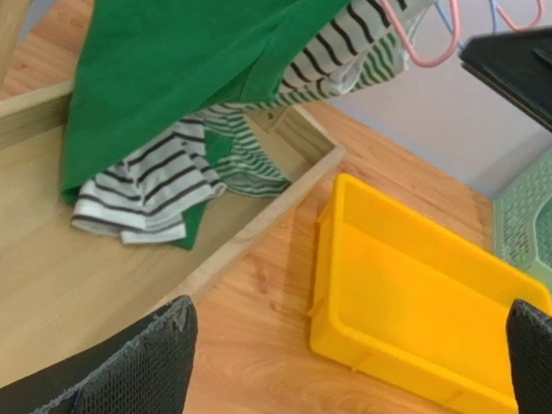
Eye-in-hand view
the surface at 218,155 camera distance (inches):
26
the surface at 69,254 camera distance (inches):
22
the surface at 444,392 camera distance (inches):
25
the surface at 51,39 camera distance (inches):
29
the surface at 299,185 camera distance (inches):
28
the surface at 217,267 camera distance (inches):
22
